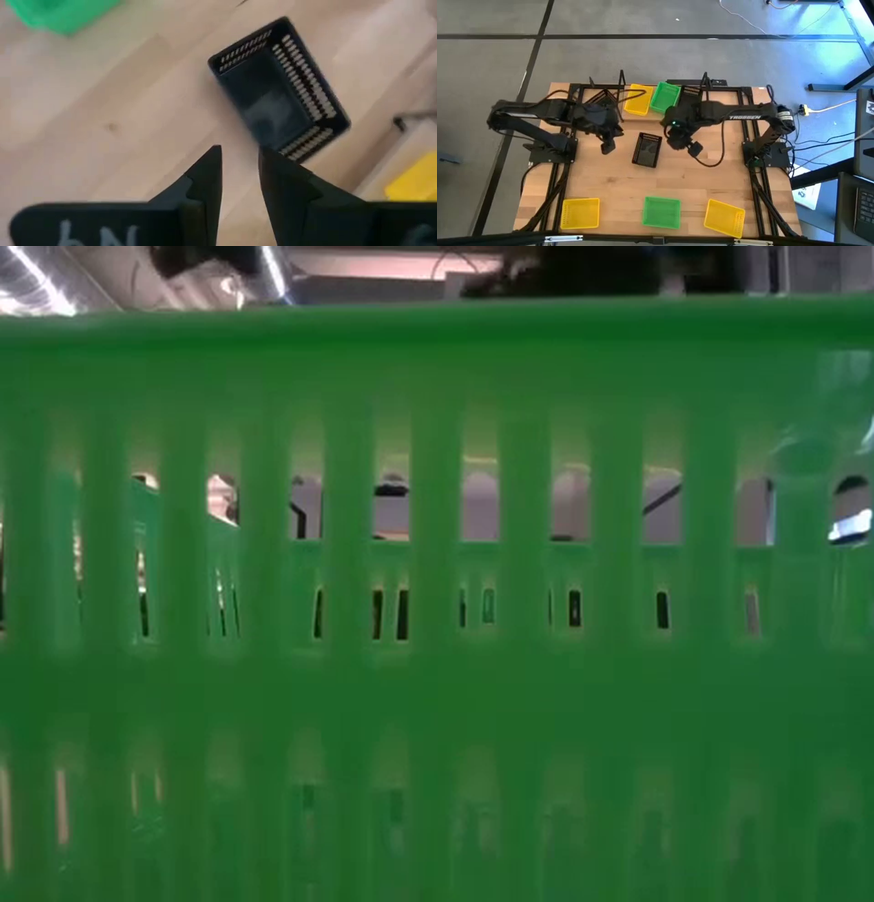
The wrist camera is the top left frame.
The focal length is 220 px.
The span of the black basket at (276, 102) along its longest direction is 168 mm.
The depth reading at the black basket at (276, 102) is 311 mm.
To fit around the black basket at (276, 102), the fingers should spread 114 mm.
